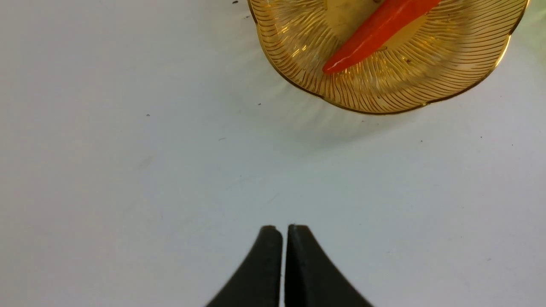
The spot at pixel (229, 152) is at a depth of 39 centimetres.
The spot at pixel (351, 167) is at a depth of 38 centimetres.
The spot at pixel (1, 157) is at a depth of 41 centimetres.
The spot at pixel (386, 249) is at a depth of 37 centimetres.
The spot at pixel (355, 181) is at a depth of 38 centimetres.
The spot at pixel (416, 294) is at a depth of 36 centimetres.
